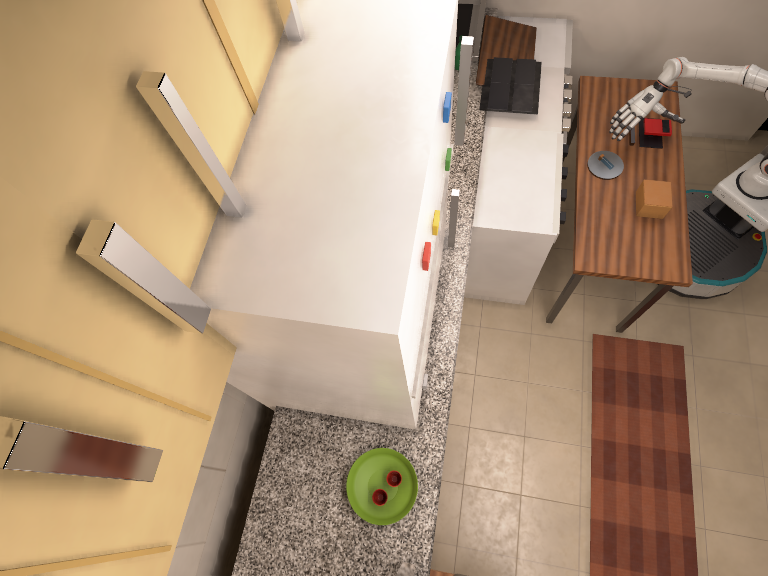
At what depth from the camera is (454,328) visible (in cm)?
204.1

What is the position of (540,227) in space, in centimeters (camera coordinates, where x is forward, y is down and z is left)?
(225.5, -27.8, -72.0)

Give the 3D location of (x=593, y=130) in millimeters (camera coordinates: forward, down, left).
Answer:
(2535, -815, -1084)

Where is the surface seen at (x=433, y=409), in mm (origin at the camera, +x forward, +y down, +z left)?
(1915, 475, -193)

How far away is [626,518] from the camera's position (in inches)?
97.85

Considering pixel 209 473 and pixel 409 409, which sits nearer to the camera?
pixel 409 409

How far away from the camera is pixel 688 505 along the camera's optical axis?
248.5 centimetres

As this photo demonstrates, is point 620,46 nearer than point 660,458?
No

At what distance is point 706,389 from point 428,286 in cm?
211.5

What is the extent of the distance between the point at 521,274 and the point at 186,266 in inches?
81.38

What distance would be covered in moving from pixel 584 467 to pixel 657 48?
2.414 m

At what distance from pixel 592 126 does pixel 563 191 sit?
1.543 ft

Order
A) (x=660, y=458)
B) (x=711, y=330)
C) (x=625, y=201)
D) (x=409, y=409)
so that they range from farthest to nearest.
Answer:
(x=711, y=330), (x=660, y=458), (x=625, y=201), (x=409, y=409)

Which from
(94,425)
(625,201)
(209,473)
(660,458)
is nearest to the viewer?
(94,425)

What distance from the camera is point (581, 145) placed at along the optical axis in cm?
250.4

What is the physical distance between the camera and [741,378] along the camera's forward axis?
2.721 meters

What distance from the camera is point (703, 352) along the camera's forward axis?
2.796 metres

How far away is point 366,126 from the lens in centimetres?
103.6

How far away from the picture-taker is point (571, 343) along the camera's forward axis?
2.883 m

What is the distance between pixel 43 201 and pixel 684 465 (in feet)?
9.774

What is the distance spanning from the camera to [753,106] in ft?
10.133

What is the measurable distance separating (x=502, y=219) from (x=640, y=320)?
1254 mm

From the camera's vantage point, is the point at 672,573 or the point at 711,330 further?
the point at 711,330
